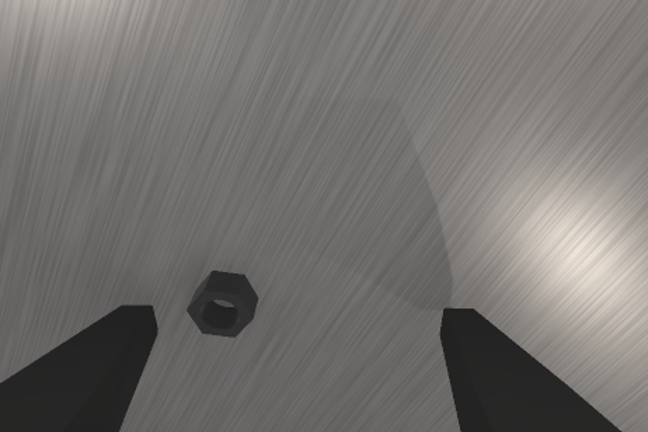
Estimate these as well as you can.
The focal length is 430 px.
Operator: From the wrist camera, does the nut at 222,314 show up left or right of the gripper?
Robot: Left
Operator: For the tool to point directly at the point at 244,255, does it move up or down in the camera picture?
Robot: Up
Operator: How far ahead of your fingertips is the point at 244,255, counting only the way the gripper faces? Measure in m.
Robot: 0.007m
